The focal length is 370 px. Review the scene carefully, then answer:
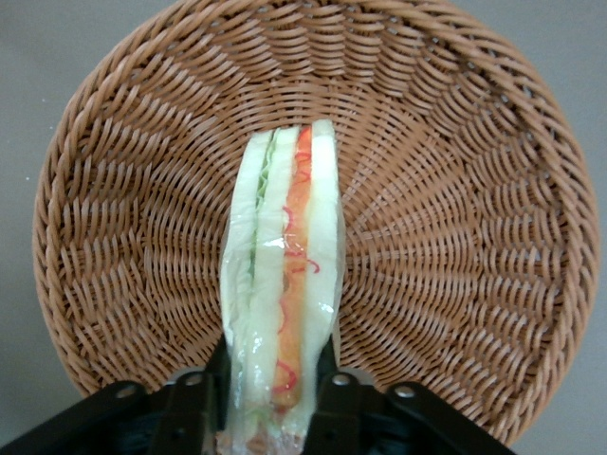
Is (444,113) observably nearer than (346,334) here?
Yes

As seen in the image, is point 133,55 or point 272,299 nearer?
point 272,299

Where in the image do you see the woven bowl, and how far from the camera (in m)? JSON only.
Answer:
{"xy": [455, 190], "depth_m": 0.220}

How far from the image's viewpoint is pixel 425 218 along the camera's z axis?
8.79 inches

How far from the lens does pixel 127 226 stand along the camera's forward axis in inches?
9.10

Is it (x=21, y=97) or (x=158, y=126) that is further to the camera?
(x=21, y=97)

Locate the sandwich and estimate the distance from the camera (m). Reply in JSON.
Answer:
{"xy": [283, 314], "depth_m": 0.138}

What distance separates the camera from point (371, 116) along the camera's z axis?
0.219 meters

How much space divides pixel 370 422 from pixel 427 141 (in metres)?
0.165

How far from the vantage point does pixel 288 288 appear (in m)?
0.141

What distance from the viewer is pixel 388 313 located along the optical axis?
0.777 feet

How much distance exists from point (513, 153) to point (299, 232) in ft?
0.402

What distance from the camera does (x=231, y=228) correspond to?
6.15 inches

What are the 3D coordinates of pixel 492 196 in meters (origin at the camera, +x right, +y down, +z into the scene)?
(0.109, -0.021, 0.214)

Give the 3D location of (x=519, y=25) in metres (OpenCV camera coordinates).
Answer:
(0.128, -0.124, 0.219)

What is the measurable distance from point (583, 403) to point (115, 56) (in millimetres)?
363

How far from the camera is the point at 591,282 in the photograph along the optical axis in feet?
0.594

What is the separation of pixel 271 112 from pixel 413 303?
14.8 centimetres

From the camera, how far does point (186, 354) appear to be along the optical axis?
249 millimetres
